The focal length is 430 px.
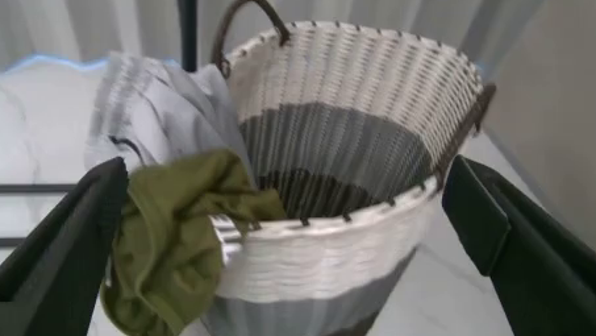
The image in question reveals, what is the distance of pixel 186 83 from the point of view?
0.439 meters

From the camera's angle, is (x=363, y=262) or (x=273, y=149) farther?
(x=273, y=149)

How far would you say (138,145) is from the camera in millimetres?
401

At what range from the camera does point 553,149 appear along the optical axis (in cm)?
109.7

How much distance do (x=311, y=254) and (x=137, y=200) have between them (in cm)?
16.6

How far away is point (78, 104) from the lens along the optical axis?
1102 millimetres

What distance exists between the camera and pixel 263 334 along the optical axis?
53.2 centimetres

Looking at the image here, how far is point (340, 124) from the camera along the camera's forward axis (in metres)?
0.764

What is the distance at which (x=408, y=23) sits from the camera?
129.6 cm

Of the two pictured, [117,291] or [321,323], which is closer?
[117,291]

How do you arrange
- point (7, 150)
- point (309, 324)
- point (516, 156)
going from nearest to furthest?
1. point (309, 324)
2. point (7, 150)
3. point (516, 156)

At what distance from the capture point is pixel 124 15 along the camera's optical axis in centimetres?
115.0

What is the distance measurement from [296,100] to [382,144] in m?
0.179

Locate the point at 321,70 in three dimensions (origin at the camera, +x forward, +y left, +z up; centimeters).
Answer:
(69.0, -3.6, 15.6)

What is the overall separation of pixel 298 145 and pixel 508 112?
73.9 centimetres

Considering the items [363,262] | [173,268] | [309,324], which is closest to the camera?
[173,268]

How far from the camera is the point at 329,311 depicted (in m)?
0.496

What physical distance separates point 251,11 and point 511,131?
0.795 m

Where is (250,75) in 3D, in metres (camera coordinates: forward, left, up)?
(0.602, 0.068, 0.131)

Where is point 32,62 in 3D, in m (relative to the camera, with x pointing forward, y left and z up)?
(1.196, 0.797, 0.317)

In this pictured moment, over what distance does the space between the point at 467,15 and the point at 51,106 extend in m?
1.249

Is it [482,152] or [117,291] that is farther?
[482,152]

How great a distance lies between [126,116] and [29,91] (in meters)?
0.925
